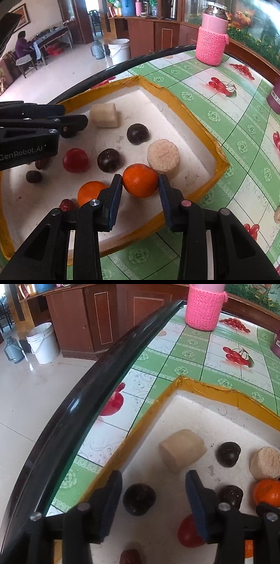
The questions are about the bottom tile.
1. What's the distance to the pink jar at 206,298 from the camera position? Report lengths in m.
0.244 m
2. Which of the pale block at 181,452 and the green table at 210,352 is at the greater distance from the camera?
The green table
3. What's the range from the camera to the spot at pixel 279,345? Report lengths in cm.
26.9 cm
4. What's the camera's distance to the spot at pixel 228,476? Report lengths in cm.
14.9 cm
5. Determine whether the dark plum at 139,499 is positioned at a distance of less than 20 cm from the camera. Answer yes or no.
Yes
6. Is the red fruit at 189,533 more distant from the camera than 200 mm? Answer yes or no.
No
